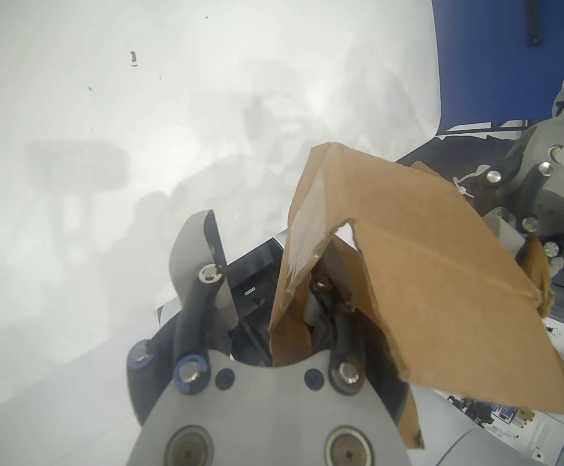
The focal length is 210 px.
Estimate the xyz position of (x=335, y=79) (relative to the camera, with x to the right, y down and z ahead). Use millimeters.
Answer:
(80, -200, 268)

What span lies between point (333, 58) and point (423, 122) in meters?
0.259

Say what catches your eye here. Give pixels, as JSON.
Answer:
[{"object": "carton", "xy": [418, 248]}]

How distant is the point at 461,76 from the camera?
0.412 metres

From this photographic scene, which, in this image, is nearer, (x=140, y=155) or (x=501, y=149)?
(x=140, y=155)

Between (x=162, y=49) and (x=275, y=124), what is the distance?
0.124 m

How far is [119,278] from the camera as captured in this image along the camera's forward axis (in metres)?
0.193

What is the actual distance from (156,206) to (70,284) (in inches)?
3.91

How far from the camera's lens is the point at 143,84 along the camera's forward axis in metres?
0.170

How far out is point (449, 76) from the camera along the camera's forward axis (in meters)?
0.421

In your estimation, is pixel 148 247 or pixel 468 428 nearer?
pixel 148 247

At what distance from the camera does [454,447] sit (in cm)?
22.7

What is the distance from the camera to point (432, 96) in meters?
0.395

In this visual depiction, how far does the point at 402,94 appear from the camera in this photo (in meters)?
0.346

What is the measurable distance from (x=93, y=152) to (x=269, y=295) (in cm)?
66.2

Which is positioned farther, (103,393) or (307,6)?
(103,393)

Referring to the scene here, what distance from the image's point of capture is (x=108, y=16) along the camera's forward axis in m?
0.145

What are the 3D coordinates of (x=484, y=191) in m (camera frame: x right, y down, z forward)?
(0.136, -0.027, 0.128)
